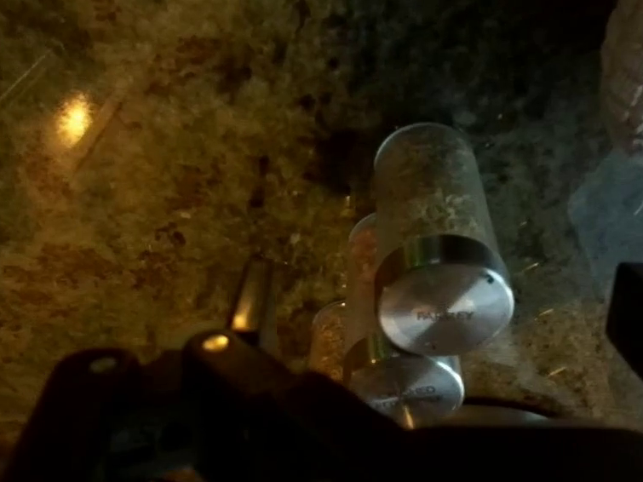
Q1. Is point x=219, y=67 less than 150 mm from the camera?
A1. no

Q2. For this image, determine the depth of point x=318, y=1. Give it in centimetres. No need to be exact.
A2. about 23 cm

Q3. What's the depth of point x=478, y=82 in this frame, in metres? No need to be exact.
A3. about 0.25 m

